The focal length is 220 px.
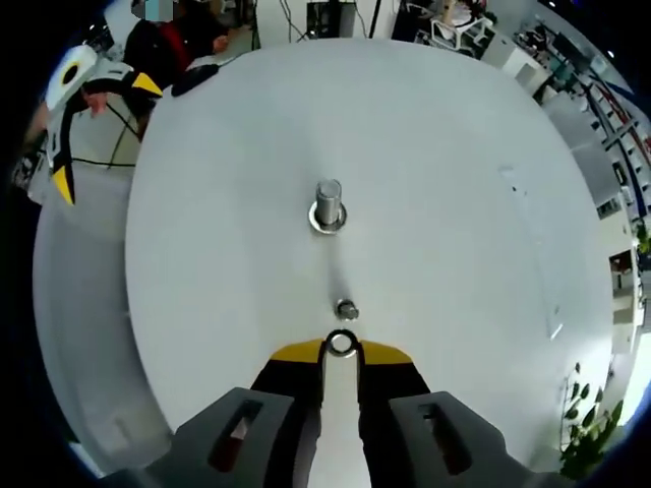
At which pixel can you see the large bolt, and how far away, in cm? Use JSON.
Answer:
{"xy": [328, 204], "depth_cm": 15.9}

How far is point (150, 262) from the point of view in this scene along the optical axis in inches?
7.64

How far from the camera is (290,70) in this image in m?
0.281

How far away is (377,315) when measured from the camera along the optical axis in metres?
0.194

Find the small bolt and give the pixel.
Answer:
[346, 308]

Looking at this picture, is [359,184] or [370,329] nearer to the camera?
[370,329]

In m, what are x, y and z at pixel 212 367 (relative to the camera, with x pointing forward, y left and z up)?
(0.173, 0.125, -0.123)

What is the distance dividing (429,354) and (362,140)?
25.5 cm

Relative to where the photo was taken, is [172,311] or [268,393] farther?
[172,311]

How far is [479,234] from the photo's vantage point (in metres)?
0.220

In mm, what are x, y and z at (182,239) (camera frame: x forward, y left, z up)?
(203, 171, 11)

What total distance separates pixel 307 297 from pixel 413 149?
0.717 ft

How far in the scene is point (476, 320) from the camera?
0.195m

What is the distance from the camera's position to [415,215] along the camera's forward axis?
8.68 inches

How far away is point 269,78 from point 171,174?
0.226m

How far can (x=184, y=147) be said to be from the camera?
234 millimetres

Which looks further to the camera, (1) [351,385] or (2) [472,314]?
(2) [472,314]

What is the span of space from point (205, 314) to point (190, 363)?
2.48 inches

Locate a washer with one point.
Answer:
[342,333]

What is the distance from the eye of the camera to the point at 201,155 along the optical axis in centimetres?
23.1
